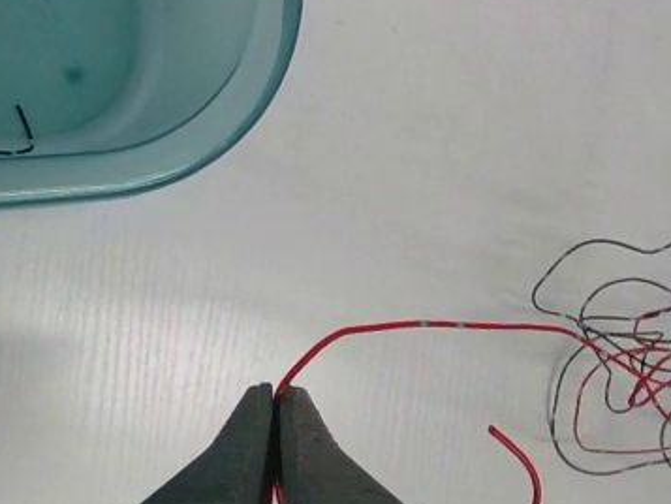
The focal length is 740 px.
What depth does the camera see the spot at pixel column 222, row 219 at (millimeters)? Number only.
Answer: 323
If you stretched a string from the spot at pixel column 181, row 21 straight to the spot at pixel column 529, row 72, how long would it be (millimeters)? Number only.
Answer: 199
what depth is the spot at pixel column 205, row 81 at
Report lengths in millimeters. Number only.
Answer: 260
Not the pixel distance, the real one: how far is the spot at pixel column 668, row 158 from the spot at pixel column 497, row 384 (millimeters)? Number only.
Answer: 183
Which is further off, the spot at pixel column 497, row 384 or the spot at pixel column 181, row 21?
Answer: spot at pixel column 497, row 384
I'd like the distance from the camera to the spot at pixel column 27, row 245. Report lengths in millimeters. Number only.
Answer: 284
